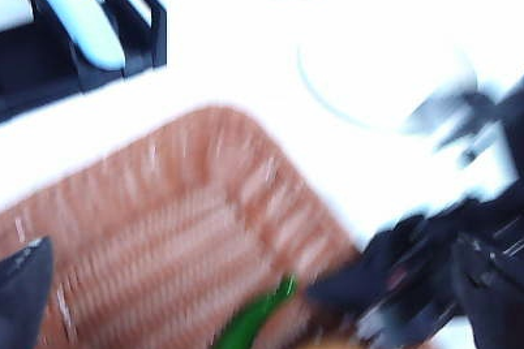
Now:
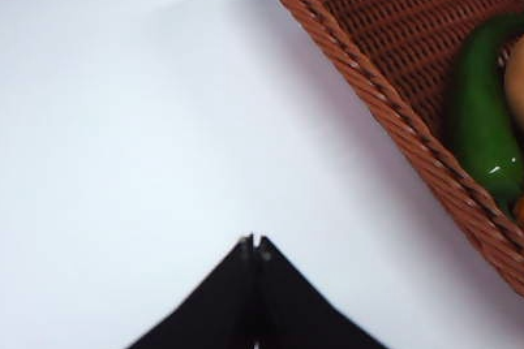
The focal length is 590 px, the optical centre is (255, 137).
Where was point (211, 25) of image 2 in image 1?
out of view
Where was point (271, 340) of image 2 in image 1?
on the gripper
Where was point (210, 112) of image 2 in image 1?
out of view
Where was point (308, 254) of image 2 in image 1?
out of view
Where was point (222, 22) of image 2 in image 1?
out of view
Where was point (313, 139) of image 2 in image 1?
out of view
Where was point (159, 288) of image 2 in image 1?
out of view
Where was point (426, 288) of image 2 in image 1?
out of view
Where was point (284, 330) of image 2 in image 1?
on the gripper
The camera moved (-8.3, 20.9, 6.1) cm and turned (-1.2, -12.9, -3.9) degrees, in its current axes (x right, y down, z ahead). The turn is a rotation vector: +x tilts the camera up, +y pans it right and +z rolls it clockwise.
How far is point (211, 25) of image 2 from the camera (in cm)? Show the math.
Match in image 1: out of view, so can't triangulate
Depth by eye ~ 40.9 cm
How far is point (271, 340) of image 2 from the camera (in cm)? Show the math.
Match in image 1: it moves with the camera, so can't triangulate
Depth by eye ~ 9.6 cm
